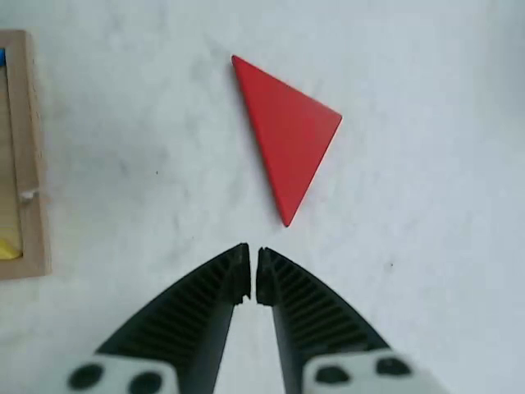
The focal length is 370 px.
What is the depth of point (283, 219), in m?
0.211
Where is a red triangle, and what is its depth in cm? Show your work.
Pixel: (294, 126)
Opposite edges: (257, 141), (341, 115)
Apparent size = √((341 − 257)² + (141 − 115)²) = 88 px
True size ≈ 5.1 cm
Depth = focal length × true size ÷ apparent size = 370 × 5.1 ÷ 88 = 21.4 cm
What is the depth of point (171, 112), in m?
0.202
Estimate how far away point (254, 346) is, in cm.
21.4
